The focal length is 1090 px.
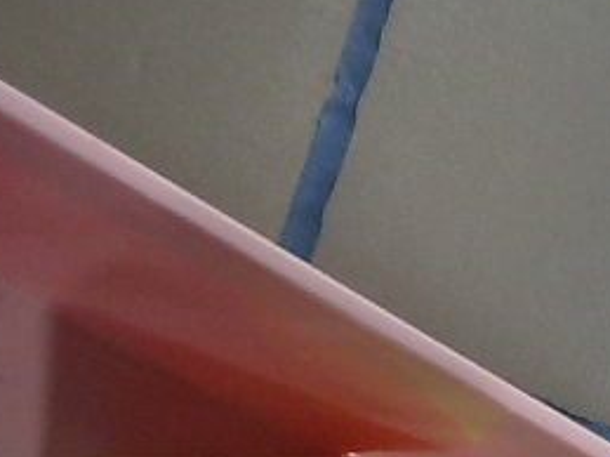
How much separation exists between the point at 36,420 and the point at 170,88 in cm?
8.7

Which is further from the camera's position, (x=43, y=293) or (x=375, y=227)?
(x=375, y=227)

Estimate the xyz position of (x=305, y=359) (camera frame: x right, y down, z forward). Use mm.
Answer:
(0, 26, 221)

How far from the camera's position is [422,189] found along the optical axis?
0.306 meters

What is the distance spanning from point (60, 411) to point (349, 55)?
121 mm

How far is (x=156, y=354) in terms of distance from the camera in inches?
10.35

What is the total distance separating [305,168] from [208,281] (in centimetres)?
9.4

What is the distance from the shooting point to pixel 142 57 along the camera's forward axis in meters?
0.280

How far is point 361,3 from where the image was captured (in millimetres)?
306

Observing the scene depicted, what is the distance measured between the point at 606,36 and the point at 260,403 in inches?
6.50

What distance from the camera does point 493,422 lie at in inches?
8.16

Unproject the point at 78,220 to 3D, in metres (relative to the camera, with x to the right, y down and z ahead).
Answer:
(-0.041, -0.001, 0.203)

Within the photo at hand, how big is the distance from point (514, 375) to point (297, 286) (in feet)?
0.462

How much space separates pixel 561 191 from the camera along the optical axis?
12.74 inches

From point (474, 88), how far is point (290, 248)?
7.6 cm

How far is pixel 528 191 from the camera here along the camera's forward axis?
319mm

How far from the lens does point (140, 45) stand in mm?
280

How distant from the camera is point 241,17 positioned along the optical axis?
0.958ft

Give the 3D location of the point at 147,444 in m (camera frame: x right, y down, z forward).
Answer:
(-0.037, 0.051, 0.266)
